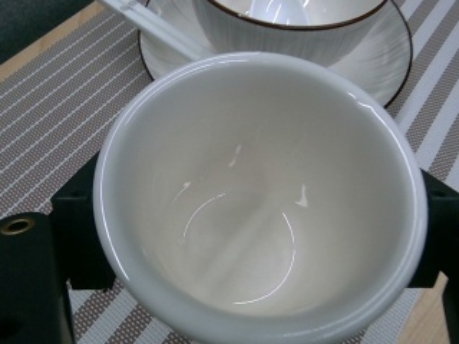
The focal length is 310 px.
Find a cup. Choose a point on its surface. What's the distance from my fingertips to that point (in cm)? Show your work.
Where the fingertips would meet: pixel (239, 158), depth ≈ 10.8 cm
Cup: pixel (320, 27), depth ≈ 15.0 cm
Forward = object depth - fingertip depth = 15.0 - 10.8 = 4.2 cm
Right of the fingertips ≈ 4.1 cm
Down from the fingertips ≈ -6.5 cm
Straight-line distance = sqrt(forward^2 + right^2 + down^2) = sqrt(4.2^2 + 4.1^2 + (-6.5)^2) = 8.8 cm
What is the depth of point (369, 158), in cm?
8.5
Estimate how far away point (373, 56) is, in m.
0.217
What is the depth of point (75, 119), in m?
0.215
